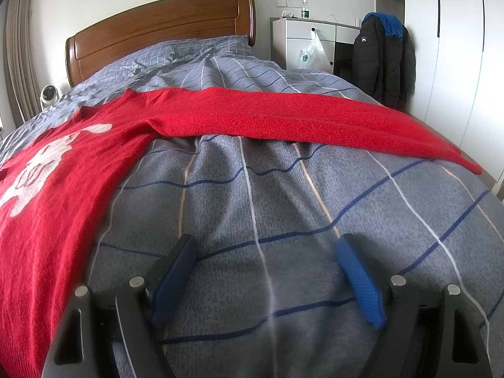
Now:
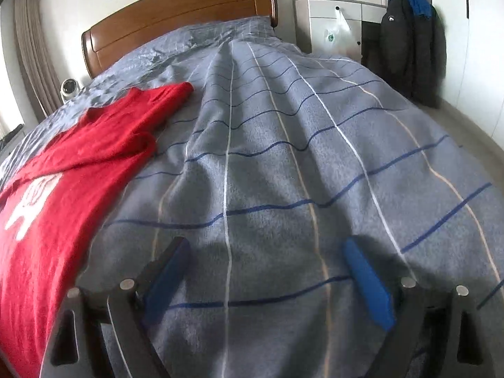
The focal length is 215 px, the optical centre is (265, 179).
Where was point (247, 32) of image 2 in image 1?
[226, 50]
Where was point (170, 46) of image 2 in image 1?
[151, 59]
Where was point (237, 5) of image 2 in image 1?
[218, 23]
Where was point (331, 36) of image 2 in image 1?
[305, 56]
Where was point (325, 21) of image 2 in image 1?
[301, 41]
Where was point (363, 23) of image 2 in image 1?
[336, 44]
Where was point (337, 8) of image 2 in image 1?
[312, 29]
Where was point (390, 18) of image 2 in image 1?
[363, 39]
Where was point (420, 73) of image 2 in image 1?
[389, 90]
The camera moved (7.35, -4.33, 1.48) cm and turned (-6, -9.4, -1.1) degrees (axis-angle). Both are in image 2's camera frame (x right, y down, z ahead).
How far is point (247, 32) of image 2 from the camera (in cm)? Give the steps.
Match in image 1: (226, 50)
Lens distortion: too large to triangulate
Depth ~ 104.4 cm
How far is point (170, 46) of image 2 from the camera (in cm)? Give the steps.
Match in image 1: (151, 59)
Lens distortion: too large to triangulate
Depth ~ 103.4 cm
